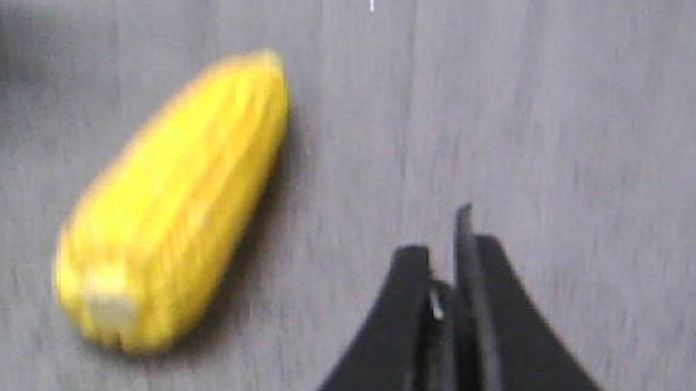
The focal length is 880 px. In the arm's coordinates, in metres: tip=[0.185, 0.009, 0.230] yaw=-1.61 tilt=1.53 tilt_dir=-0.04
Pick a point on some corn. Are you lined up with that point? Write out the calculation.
Corn: pixel (150, 236)
Where the gripper would land, going straight down: below the image
Error right in the image ≈ -0.089 m
Error up in the image ≈ 0.140 m
Image right, in the arm's axes = (cos(yaw), sin(yaw)) = (cos(-1.61), sin(-1.61)) = (-0.039, -0.999)
Image up, in the arm's axes = (-sin(yaw), cos(yaw)) = (0.999, -0.039)
Move = error right × image right + error up × image up = -0.089 × (-0.039, -0.999) + 0.140 × (0.999, -0.039) = (0.143, 0.083) m
New position = tip + move = (0.185, 0.009) + (0.143, 0.083) = (0.328, 0.092) m
Distance to move = √(0.143² + 0.083²) = 0.165 m
Lined up (within 0.02 m)? 0.165 ≥ 0.02, so no
